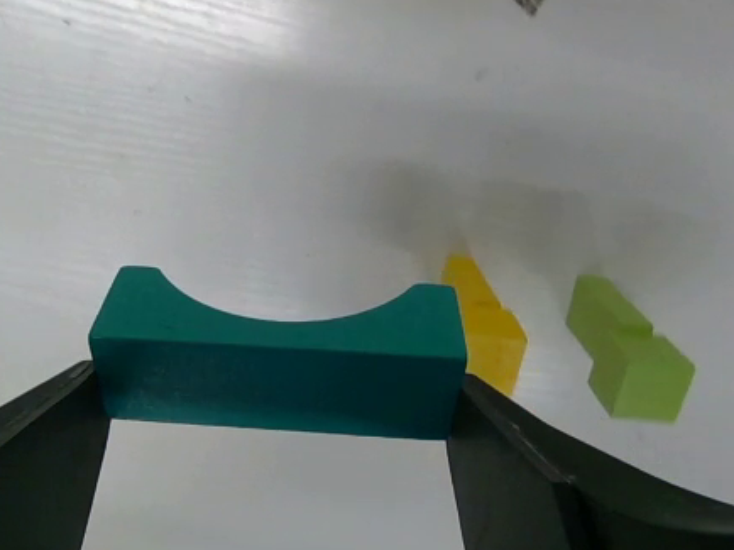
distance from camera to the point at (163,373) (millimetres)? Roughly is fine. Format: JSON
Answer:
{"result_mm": 133}
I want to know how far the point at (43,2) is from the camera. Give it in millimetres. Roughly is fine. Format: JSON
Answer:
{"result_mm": 256}
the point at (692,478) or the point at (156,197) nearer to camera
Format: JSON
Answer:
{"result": "point at (156,197)"}
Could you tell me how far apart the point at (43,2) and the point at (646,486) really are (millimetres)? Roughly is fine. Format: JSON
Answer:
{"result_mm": 272}
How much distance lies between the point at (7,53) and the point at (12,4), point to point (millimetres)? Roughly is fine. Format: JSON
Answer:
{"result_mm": 19}
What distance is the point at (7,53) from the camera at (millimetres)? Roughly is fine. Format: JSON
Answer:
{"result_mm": 262}
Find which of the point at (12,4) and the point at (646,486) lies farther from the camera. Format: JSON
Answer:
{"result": "point at (12,4)"}
